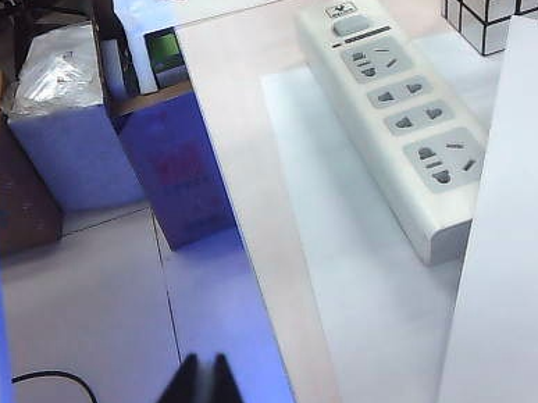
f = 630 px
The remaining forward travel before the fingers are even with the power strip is 0.203 meters.
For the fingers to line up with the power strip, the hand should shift 0.082 meters right.
